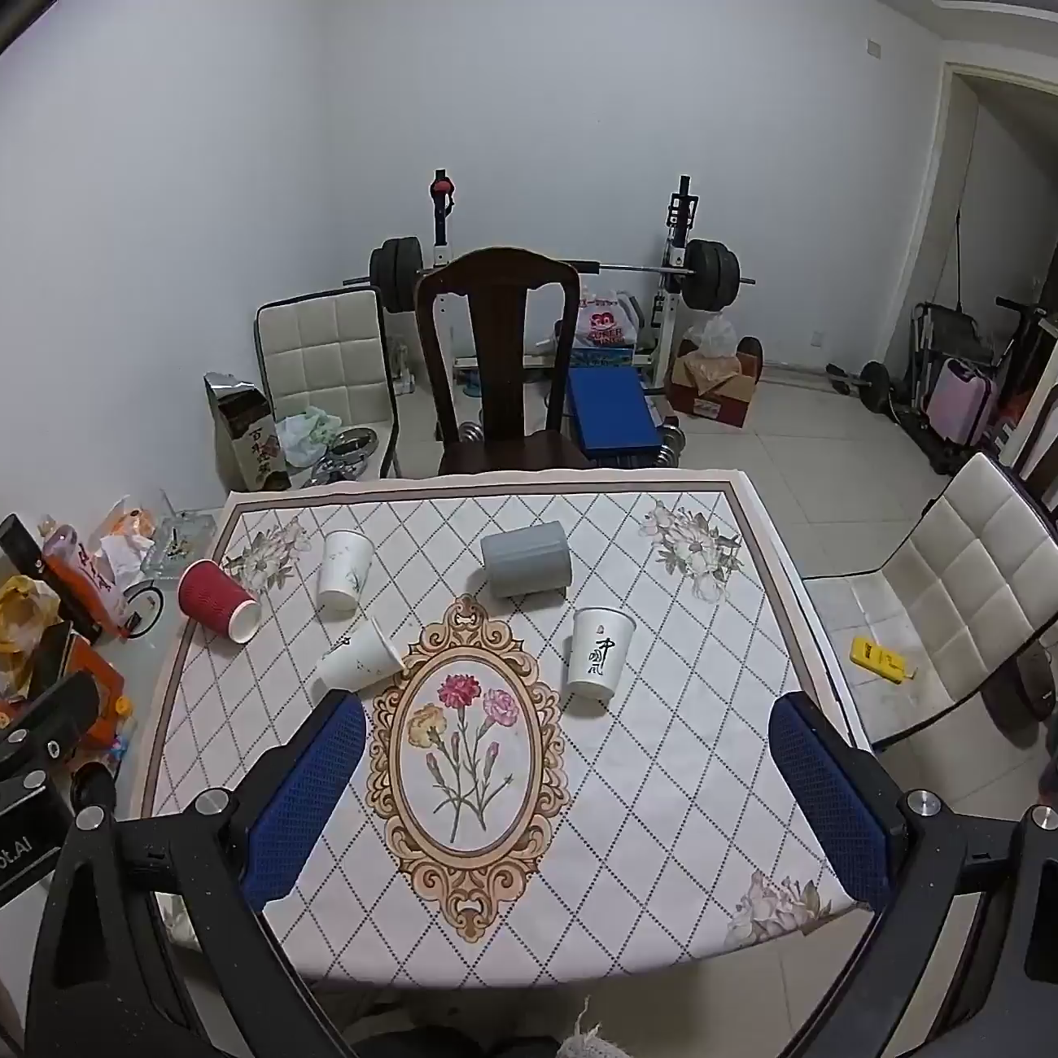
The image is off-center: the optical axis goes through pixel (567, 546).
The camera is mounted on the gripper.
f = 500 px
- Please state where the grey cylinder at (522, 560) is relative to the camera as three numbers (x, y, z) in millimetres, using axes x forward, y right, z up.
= (527, -48, -18)
